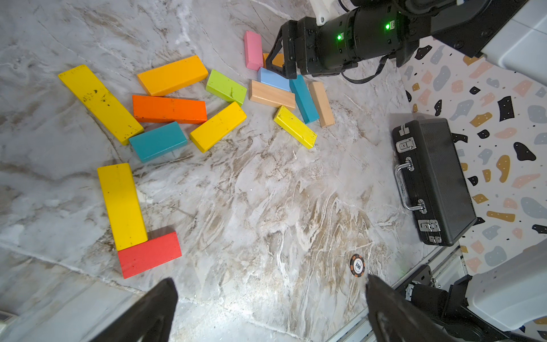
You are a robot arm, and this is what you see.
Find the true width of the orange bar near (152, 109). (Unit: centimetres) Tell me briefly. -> 3.2 cm
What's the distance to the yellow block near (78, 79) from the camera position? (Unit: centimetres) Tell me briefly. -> Approximately 22.4 cm.
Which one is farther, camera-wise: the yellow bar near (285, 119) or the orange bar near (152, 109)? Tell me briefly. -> the yellow bar
